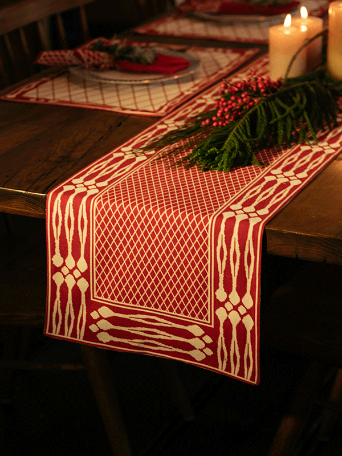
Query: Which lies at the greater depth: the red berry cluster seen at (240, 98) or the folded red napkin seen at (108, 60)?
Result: The folded red napkin is the more distant one.
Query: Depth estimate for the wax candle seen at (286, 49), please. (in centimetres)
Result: It's roughly 164.7 cm from the lens.
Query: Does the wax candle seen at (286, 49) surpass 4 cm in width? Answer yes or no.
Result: yes
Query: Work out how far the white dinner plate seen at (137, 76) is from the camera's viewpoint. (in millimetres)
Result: I'd estimate 1767 mm.
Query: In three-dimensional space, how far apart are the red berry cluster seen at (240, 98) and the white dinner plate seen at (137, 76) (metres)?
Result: Estimated: 0.337 m.
